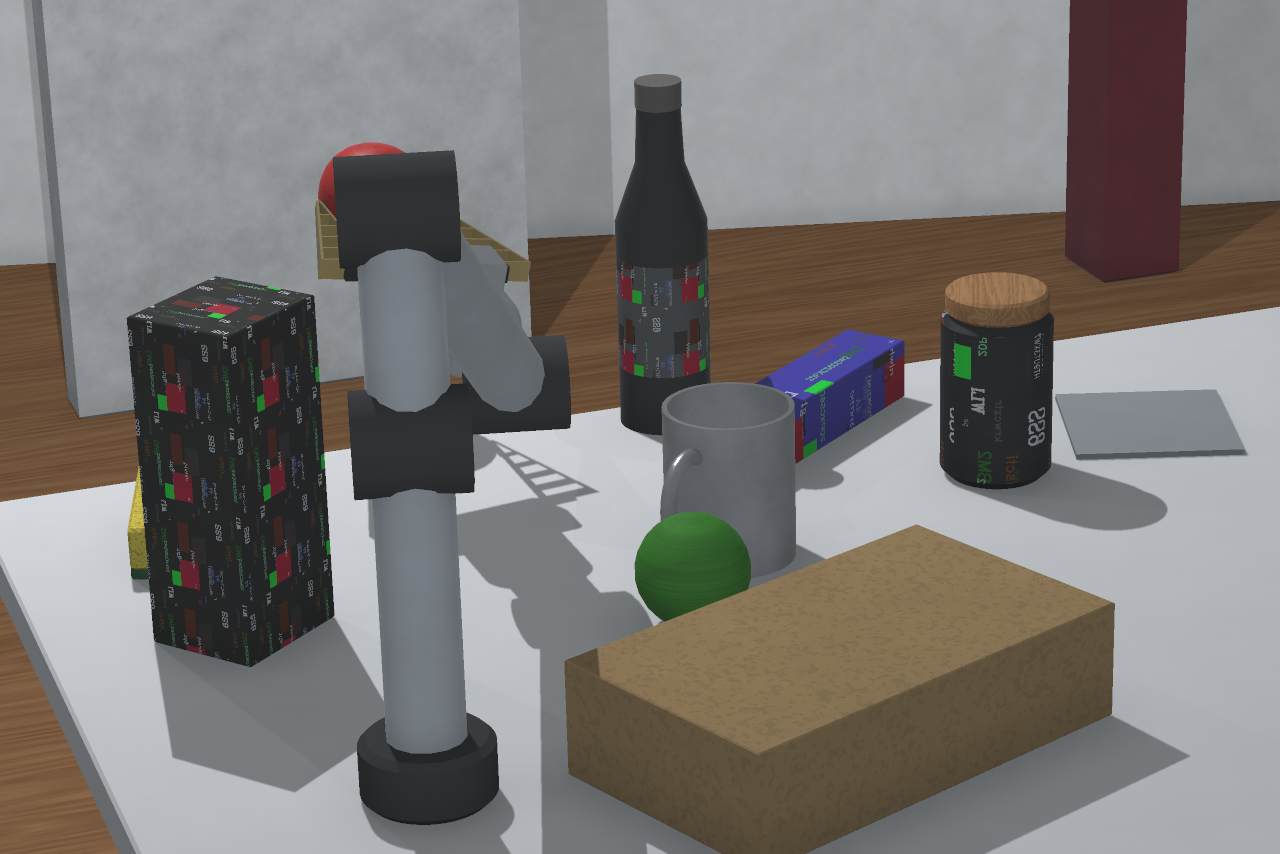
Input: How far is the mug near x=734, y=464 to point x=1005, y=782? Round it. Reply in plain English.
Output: Around 1ft, point to point.
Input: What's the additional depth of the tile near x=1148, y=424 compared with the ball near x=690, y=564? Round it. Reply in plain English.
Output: 1ft farther.
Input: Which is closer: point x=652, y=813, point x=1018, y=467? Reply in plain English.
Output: The closer one is point x=652, y=813.
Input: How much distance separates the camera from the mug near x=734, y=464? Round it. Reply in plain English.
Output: Maybe 7ft.
